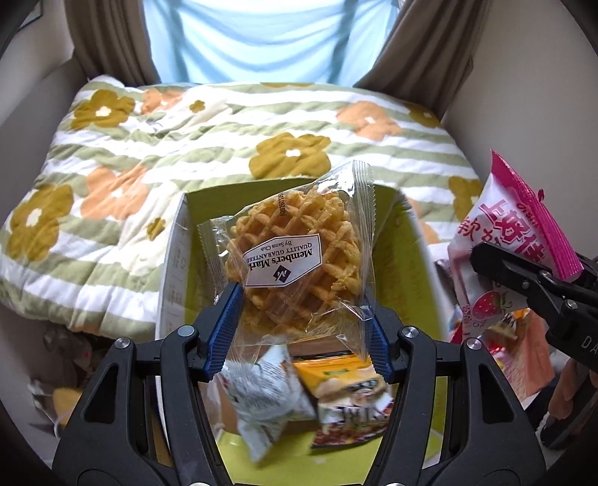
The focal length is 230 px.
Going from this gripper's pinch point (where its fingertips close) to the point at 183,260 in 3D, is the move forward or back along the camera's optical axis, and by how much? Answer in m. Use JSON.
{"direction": "forward", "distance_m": 0.088}

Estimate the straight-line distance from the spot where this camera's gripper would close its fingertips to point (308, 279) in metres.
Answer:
0.030

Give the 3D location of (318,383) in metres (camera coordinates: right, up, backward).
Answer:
(0.022, -0.172, -0.215)

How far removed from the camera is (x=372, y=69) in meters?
0.988

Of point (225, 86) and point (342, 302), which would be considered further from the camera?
point (225, 86)

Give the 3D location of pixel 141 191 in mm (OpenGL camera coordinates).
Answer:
(-494, 120, -588)

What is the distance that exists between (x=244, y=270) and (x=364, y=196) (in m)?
0.073

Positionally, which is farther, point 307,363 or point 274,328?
point 307,363

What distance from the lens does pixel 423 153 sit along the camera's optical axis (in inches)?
32.38

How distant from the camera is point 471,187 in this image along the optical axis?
76.5 cm

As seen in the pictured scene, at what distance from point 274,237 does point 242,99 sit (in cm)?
94.6

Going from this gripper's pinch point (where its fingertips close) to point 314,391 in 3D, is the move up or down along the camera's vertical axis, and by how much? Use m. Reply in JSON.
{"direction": "down", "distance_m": 0.148}

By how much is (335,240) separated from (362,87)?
1332 millimetres

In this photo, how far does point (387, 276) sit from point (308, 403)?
0.193 metres

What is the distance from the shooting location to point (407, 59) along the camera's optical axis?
0.894m

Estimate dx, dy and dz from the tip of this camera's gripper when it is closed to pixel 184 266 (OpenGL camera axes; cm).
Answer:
(-12.0, -0.3, -8.8)

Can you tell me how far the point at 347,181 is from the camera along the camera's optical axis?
0.122m

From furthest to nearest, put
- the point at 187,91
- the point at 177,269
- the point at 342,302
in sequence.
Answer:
the point at 187,91 > the point at 177,269 > the point at 342,302

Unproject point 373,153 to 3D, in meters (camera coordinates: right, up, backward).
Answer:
(0.267, 0.276, -0.771)

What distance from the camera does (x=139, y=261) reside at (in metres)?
0.483

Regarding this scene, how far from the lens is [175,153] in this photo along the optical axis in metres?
0.689

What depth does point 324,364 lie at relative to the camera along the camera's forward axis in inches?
9.25

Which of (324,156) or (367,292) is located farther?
(324,156)

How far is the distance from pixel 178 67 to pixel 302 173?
982 millimetres

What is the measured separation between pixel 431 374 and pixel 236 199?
23.9 cm

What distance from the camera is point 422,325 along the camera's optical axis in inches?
8.40

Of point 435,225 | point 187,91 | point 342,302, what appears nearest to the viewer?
point 342,302
